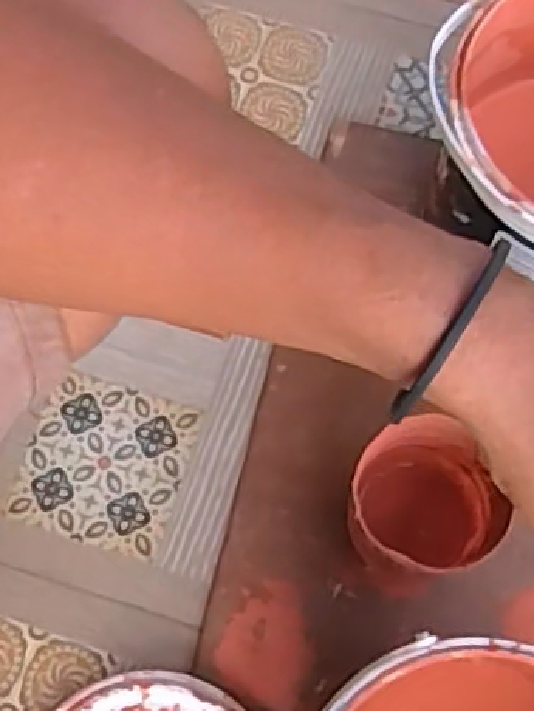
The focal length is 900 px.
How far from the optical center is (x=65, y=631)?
1.988 ft

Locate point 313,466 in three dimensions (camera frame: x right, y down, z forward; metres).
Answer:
(0.033, 0.076, 0.619)

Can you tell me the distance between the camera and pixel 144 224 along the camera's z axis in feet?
0.852

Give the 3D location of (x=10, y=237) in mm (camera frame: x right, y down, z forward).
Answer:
(-74, -34, 262)

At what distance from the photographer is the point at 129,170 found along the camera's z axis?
0.255m

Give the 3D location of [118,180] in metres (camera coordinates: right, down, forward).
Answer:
(-0.042, -0.050, 0.256)

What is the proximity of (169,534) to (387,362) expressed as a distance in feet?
1.282

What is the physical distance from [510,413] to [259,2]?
1.901 ft

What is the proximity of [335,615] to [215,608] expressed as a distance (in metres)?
0.079

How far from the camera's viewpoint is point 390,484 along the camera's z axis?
1.994 feet

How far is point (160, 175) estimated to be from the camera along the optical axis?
257 mm

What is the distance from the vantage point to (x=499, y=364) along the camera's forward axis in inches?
9.93

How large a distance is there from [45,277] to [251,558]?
1.227 feet

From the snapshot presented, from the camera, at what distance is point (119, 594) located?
0.612 m

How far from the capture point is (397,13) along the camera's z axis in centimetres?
73.4

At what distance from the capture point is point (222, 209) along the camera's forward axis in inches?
10.18
